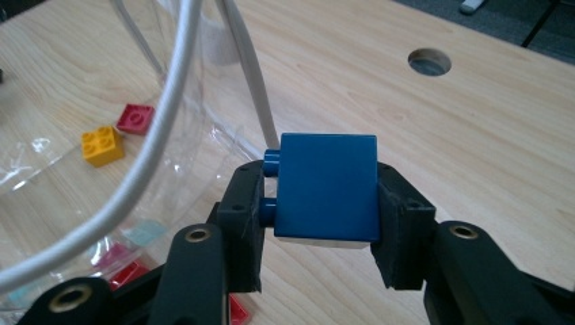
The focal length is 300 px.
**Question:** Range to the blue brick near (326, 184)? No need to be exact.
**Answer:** approx. 4 inches

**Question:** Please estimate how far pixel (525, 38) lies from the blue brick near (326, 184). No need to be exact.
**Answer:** approx. 67 inches

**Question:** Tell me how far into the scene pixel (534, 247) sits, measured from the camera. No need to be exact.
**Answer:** approx. 9 inches

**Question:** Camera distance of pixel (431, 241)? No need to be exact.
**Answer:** approx. 3 inches

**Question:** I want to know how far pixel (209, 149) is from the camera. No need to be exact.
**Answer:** approx. 12 inches

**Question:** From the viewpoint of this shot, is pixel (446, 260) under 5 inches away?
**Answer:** yes

